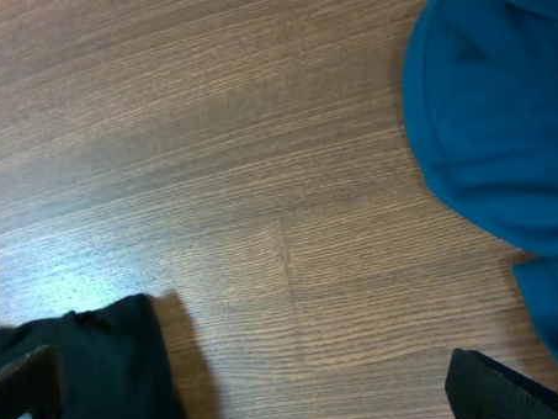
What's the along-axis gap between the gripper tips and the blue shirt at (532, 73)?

0.173 meters

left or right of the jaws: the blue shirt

right

